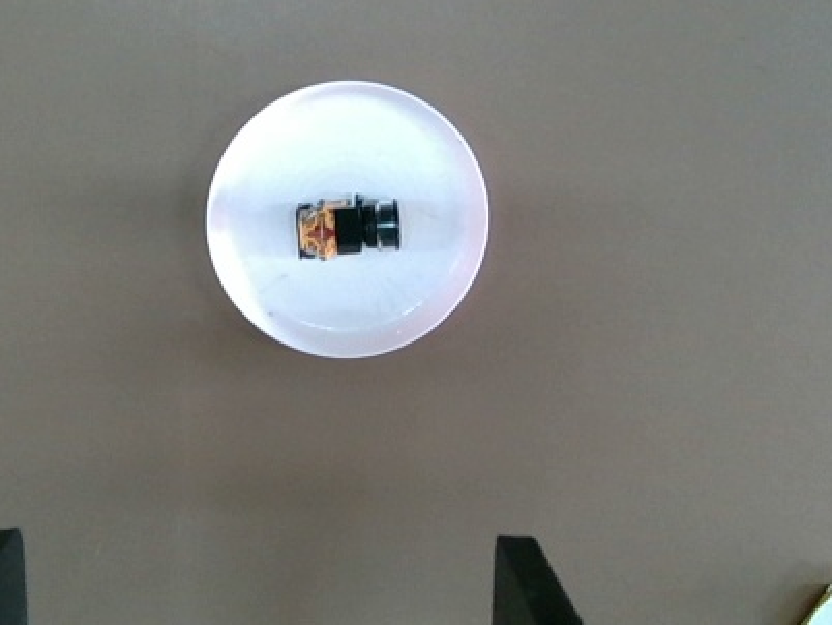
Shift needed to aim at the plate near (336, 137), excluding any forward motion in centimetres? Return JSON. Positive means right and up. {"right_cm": 3, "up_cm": 10}
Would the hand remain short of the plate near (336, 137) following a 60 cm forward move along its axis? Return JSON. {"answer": false}
